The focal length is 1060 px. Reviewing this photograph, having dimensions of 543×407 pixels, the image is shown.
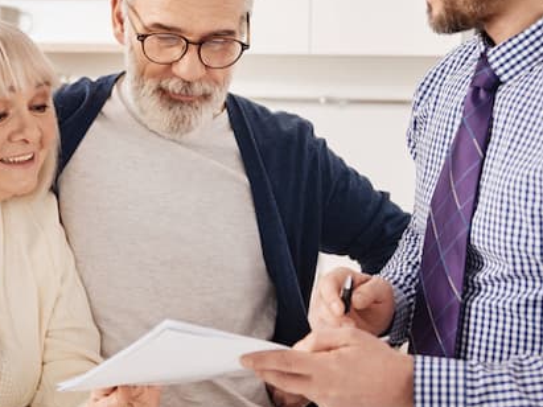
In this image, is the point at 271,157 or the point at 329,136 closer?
the point at 271,157

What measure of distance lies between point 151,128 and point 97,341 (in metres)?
0.34

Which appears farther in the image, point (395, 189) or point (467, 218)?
point (395, 189)

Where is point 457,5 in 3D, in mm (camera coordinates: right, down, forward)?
(225, -239, 1297)

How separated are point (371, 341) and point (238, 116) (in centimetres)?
63

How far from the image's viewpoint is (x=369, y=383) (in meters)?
1.14

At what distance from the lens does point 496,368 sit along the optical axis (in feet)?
3.82

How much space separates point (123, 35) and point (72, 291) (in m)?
0.40

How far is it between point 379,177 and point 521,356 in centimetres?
151

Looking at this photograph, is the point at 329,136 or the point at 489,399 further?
the point at 329,136

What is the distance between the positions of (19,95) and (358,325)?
0.56 meters

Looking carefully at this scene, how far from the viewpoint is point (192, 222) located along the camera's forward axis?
1.62 metres

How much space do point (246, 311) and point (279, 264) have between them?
89mm

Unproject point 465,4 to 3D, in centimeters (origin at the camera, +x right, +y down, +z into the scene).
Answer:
(23, -24, 129)

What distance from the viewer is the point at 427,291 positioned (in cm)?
138

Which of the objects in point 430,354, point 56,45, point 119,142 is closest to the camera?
point 430,354

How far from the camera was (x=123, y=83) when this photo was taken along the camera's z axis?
171 centimetres

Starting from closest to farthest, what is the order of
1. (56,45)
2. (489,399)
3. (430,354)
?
1. (489,399)
2. (430,354)
3. (56,45)

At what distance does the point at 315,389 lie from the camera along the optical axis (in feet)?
3.75

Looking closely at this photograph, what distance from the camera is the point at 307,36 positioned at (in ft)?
8.20

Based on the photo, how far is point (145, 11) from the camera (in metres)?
1.54

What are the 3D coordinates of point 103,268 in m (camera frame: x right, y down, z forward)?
(-0.25, 0.10, 1.58)

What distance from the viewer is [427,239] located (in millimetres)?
1405
